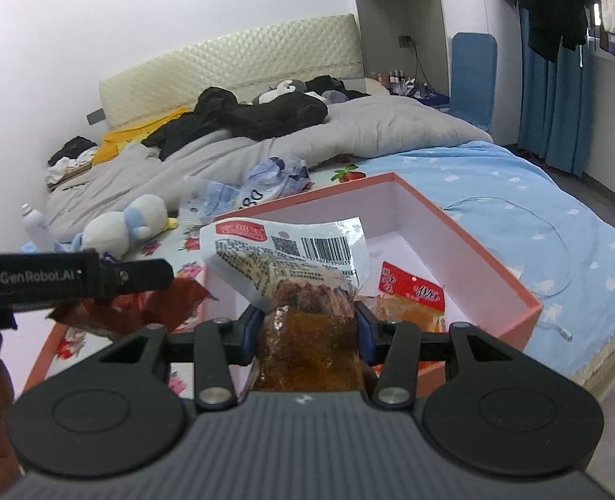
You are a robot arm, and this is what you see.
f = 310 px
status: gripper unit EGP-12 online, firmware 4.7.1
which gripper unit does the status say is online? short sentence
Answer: The gripper unit online is EGP-12.
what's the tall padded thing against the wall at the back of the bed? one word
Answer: Headboard
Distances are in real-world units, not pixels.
If I drew a straight line from the point at (505, 107) to the point at (427, 61), how long would it be?
Answer: Roughly 0.67 m.
Range to the spot near (409, 295)?
Answer: Roughly 0.38 m.
How far does the spot near (409, 295) sit from the point at (160, 77)?
Answer: Roughly 2.01 m.
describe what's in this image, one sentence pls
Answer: A black gripper is in front of a brown packet with a white top, with an open box behind it on a messy bed in a bedroom.
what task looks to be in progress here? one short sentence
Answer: The gripper is moving a packet at an open box on a bed.
